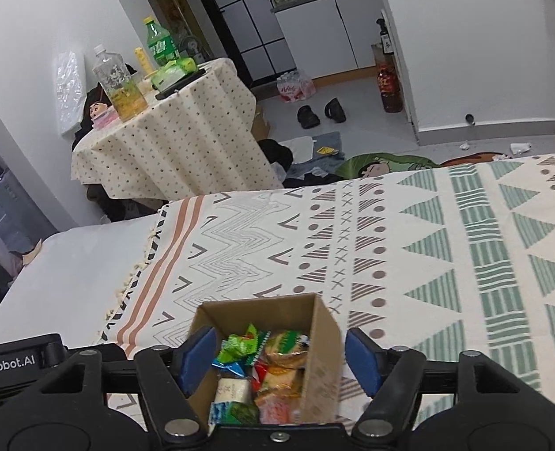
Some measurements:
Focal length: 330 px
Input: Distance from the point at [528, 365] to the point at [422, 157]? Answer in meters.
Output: 1.279 meters
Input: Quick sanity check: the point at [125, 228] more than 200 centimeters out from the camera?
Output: No
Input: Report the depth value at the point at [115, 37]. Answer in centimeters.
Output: 135.6 centimeters
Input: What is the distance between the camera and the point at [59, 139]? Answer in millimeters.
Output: 1392 millimeters
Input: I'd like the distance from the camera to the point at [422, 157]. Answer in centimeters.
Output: 138.3 centimeters
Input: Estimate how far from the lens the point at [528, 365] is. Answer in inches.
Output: 10.1 inches
